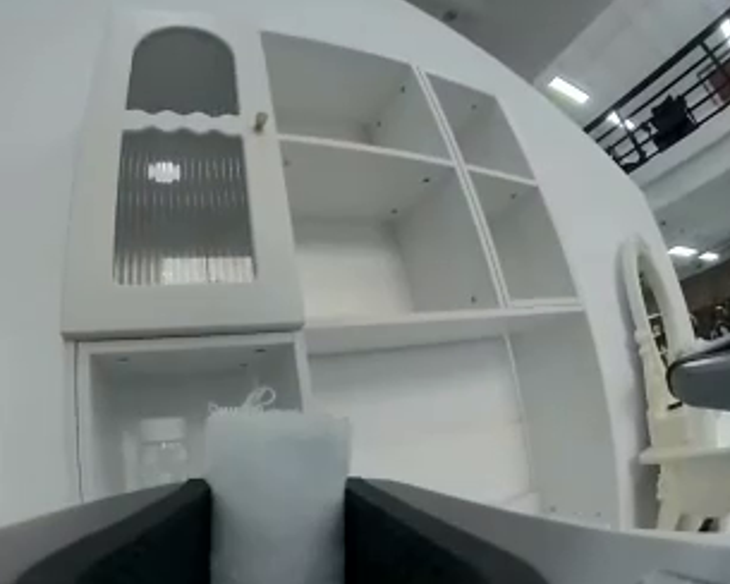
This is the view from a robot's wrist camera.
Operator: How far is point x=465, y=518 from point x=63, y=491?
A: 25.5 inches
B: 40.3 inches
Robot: A
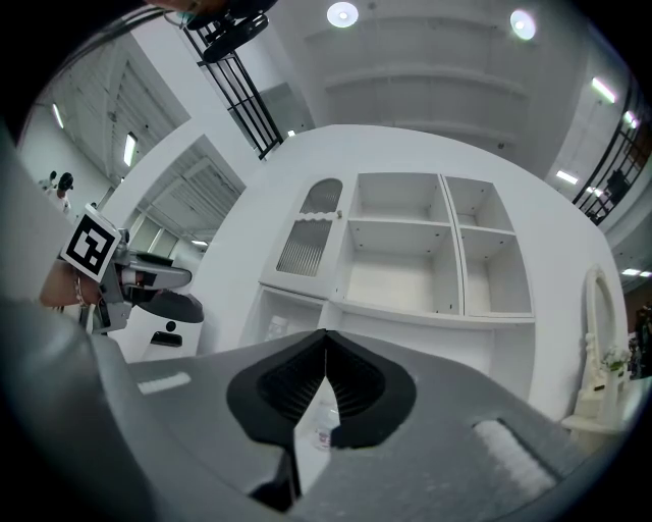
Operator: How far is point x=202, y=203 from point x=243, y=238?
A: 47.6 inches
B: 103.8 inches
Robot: B
